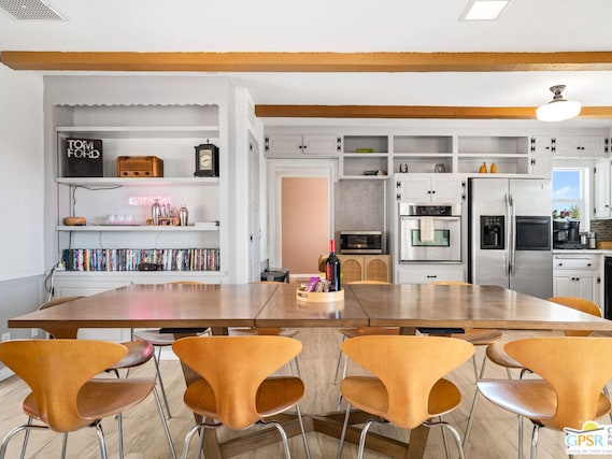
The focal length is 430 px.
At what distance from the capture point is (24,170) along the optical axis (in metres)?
3.74

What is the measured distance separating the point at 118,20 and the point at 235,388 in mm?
2641

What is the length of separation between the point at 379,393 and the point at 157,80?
11.2 feet

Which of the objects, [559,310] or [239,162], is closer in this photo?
[559,310]

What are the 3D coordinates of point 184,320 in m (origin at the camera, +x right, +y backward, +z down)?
(-0.50, -1.77, 0.38)

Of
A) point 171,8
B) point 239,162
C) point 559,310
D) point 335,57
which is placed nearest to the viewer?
point 559,310

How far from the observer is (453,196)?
533 cm

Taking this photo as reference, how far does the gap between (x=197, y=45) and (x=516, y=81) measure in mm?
2931

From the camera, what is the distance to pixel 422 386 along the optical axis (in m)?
1.53

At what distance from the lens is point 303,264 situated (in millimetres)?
6566

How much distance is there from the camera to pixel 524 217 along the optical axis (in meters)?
5.23

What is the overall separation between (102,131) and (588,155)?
18.9ft

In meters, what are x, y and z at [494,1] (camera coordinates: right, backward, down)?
(1.15, -2.58, -1.40)

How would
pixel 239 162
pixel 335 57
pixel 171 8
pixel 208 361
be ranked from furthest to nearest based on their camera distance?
pixel 239 162, pixel 335 57, pixel 171 8, pixel 208 361

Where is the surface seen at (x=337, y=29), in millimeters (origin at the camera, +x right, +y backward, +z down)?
(222, -3016, -1418)

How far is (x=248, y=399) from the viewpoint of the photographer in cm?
156

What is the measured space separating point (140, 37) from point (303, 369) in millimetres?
2880

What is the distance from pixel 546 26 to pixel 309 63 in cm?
172

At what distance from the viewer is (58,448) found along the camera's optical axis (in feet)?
7.61

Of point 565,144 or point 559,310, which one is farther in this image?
point 565,144

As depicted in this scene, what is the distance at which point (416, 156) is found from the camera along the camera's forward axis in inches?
219

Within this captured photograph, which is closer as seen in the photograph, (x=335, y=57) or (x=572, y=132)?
(x=335, y=57)

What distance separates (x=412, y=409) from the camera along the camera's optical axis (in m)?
1.53
